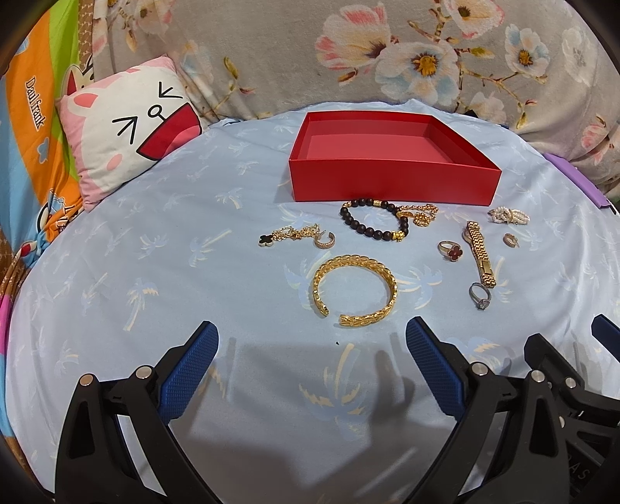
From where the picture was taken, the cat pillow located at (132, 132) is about 35.5 centimetres away.
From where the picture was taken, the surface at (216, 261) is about 19.6 centimetres away.
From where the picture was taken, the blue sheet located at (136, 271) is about 19.4 centimetres away.
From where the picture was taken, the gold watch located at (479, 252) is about 17.3 centimetres away.
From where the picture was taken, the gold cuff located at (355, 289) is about 16.5 centimetres away.
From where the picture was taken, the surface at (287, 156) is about 35.3 centimetres away.
